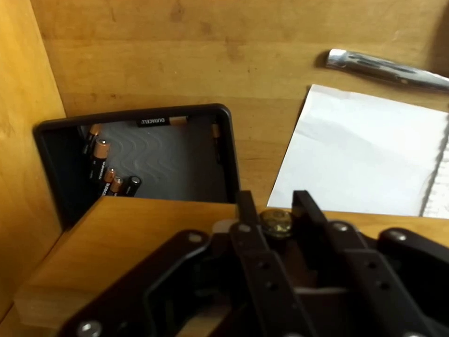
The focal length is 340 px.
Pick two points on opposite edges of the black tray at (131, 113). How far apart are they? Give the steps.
Actual size ≈ 17.5 cm
Edge pixels: (46, 178), (234, 146)
Size in pixels = √((234 - 46)² + (178 - 146)²) = 191 px
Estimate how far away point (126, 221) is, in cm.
18.4
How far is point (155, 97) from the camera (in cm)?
32.1
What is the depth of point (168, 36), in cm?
29.0
